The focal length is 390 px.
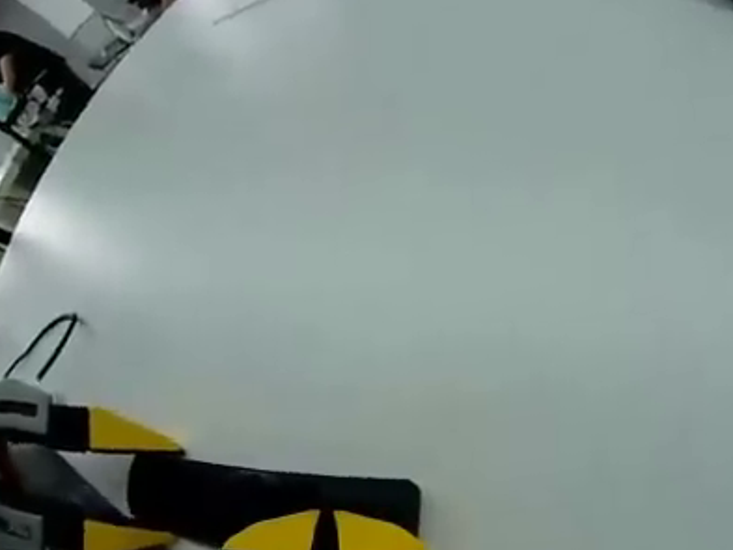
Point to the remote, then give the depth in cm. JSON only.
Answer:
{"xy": [263, 500], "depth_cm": 12.9}

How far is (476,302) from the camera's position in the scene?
0.489 feet

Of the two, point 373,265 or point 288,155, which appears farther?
point 288,155

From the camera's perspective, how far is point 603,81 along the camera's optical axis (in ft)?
0.558

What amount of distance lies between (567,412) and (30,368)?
450 millimetres

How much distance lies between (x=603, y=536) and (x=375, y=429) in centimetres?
9.6

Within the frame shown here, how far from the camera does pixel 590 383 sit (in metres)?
0.119

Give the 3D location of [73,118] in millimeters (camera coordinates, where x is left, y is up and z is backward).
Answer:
(1546, 928, -1595)

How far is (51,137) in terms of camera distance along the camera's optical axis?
148.4cm

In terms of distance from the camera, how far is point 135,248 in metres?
0.272

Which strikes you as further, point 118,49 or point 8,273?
point 118,49

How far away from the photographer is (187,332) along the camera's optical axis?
206 mm

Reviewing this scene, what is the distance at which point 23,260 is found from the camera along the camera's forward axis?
0.440 meters

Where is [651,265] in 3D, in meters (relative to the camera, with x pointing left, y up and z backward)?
(-0.113, 0.008, -0.126)

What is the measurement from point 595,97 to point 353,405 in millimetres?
196

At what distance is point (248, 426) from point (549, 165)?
0.182m

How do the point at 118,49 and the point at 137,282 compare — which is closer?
the point at 137,282

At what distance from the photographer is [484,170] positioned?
0.573ft
